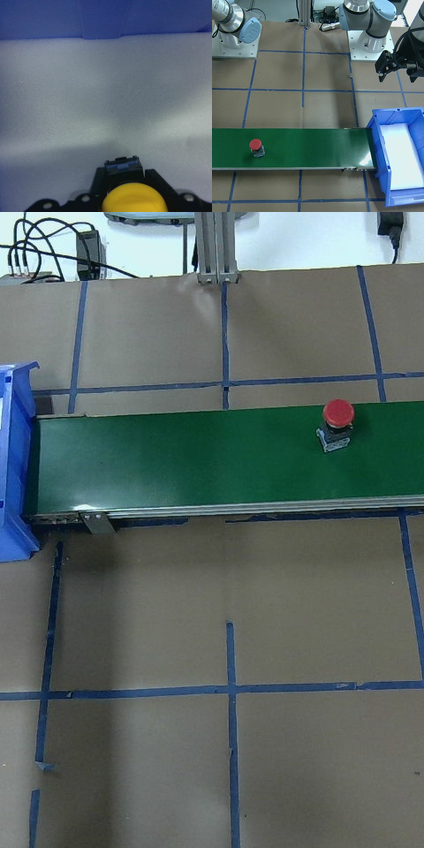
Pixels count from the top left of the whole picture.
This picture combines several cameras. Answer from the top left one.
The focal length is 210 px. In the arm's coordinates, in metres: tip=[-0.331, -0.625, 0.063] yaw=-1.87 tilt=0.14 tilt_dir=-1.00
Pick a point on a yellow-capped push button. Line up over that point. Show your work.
Yellow-capped push button: at (133, 201)
Going straight down, the gripper lands at: (120, 166)
Gap right in the image: about -0.004 m
Gap up in the image: about 0.007 m, ignoring height (the point only appears below the landing spot because of the viewpoint)
Image right, in the arm's axes = (cos(yaw), sin(yaw)) = (cos(-1.87), sin(-1.87)) = (-0.295, -0.956)
Image up, in the arm's axes = (-sin(yaw), cos(yaw)) = (0.956, -0.295)
Move = gap right * image right + gap up * image up = -0.004 * (-0.295, -0.956) + 0.007 * (0.956, -0.295) = (0.008, 0.002) m
Target = tip + move = (-0.331, -0.625) + (0.008, 0.002) = (-0.323, -0.623) m
Length of the move = sqrt(0.008^2 + 0.002^2) = 0.008 m
Already lined up (within 0.02 m)? 0.008 < 0.02, so yes
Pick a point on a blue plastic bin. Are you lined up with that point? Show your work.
Blue plastic bin: at (101, 17)
Going straight down, the gripper lands at: (120, 166)
Gap right in the image: about -0.018 m
Gap up in the image: about 0.120 m
Image right, in the arm's axes = (cos(yaw), sin(yaw)) = (cos(-1.87), sin(-1.87)) = (-0.295, -0.956)
Image up, in the arm's axes = (-sin(yaw), cos(yaw)) = (0.956, -0.295)
Move = gap right * image right + gap up * image up = -0.018 * (-0.295, -0.956) + 0.120 * (0.956, -0.295) = (0.120, -0.018) m
Target = tip + move = (-0.331, -0.625) + (0.120, -0.018) = (-0.211, -0.643) m
Length of the move = sqrt(0.120^2 + (-0.018)^2) = 0.121 m
Lined up (within 0.02 m)? 0.121 >= 0.02, so no
